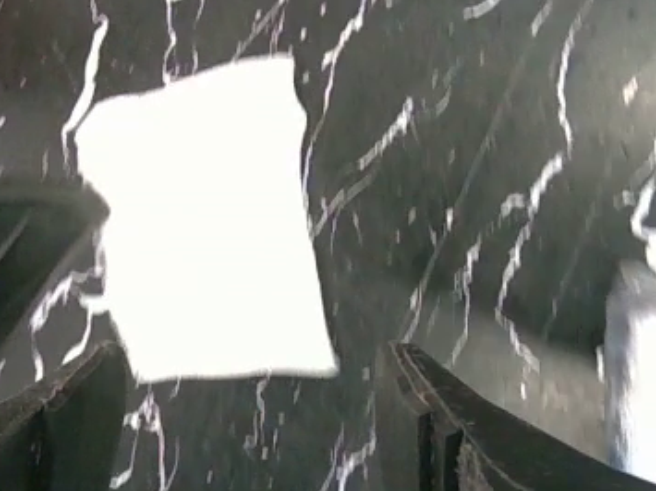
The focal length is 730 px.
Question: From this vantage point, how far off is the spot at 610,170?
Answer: roughly 8.4 in

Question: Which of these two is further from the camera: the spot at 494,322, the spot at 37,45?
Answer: the spot at 37,45

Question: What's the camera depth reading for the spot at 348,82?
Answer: roughly 9.7 in

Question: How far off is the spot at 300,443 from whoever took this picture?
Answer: roughly 10.5 in

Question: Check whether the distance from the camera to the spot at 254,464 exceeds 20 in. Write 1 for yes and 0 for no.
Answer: 0

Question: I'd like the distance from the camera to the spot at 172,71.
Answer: roughly 10.8 in

